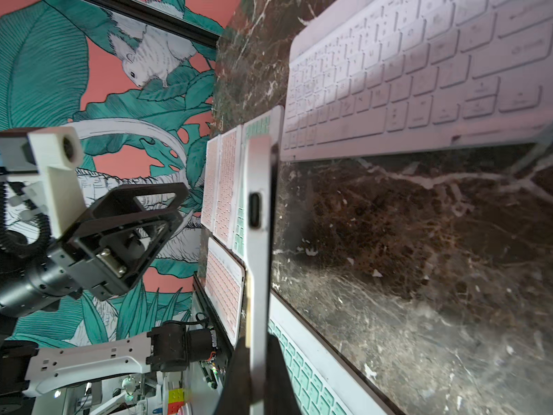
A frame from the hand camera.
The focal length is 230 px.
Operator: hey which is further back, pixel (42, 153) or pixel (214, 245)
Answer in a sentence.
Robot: Depth comparison of pixel (42, 153) and pixel (214, 245): the farther is pixel (214, 245).
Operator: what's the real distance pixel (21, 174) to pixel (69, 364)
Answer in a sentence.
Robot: The distance separating pixel (21, 174) and pixel (69, 364) is roughly 0.395 meters.
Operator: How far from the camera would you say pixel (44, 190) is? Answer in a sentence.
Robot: Along the camera's viewing axis, pixel (44, 190) is 0.173 meters out.
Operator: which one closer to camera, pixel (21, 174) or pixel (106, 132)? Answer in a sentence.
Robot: Out of pixel (21, 174) and pixel (106, 132), closest to the camera is pixel (21, 174).
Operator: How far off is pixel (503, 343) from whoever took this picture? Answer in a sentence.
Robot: In this image, the depth of pixel (503, 343) is roughly 0.139 meters.
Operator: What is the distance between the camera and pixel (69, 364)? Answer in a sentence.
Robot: Measured from the camera, pixel (69, 364) is 0.376 meters away.
